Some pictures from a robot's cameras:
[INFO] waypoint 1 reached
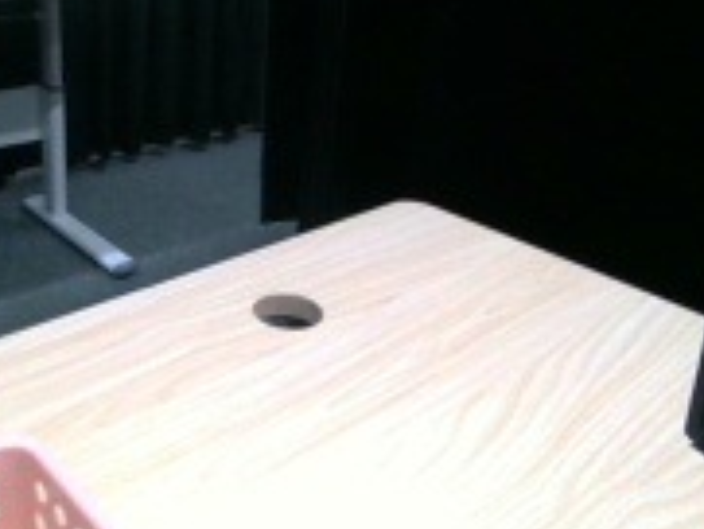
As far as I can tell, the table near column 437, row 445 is 0.50 meters from the camera.
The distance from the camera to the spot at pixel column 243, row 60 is 2.88 meters.
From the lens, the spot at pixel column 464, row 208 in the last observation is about 1.82 meters away.
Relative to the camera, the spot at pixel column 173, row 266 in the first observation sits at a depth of 2.09 meters.
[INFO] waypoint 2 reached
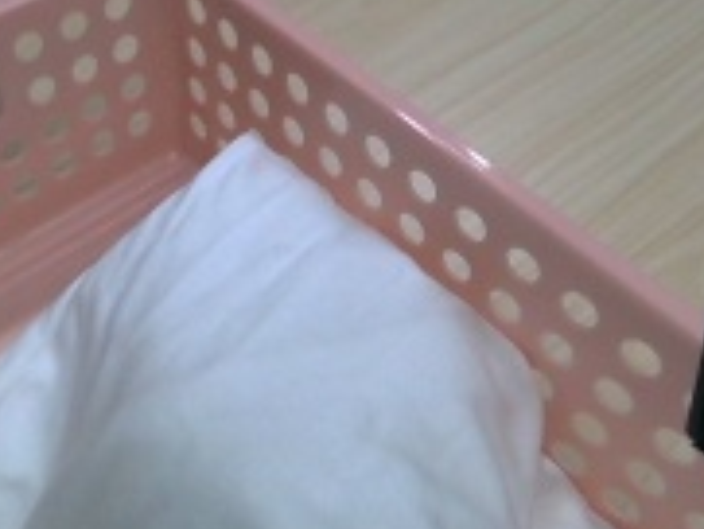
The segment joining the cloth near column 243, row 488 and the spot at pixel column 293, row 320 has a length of 0.04 meters.
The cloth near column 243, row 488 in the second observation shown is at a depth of 0.15 meters.
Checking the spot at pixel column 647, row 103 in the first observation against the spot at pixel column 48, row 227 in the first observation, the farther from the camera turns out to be the spot at pixel column 48, row 227 in the first observation.
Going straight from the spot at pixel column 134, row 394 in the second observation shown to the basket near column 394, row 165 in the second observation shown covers 0.09 meters.
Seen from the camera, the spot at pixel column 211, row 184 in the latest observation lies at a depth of 0.20 meters.
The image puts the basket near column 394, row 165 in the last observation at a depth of 0.21 meters.
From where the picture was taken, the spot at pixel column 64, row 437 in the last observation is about 0.18 meters away.
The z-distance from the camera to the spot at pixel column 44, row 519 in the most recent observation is 0.17 meters.
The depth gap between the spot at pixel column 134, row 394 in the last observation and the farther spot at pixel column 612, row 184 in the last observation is 0.14 meters.
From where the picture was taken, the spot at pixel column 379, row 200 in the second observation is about 0.22 meters away.
